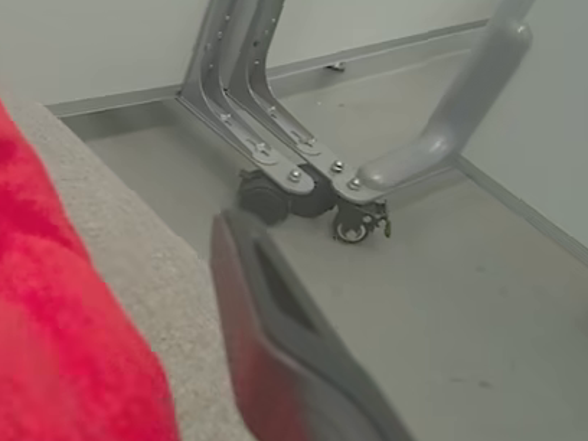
Going by depth from the camera, is point (x=545, y=179) the nearer one relative to point (x=134, y=263)? (Y/N)
Answer: N.
What's the z-distance of point (x=523, y=43) from the camera? I need it in cm.
Answer: 76.1 centimeters.
How much greater is the camera distance to point (x=247, y=167) than to point (x=120, y=216)? I need it in cm.
Answer: 62.9 centimeters.
From the camera, how far is the grey floor seen at (x=506, y=398)? I need it in cm.
Answer: 71.1 centimeters.
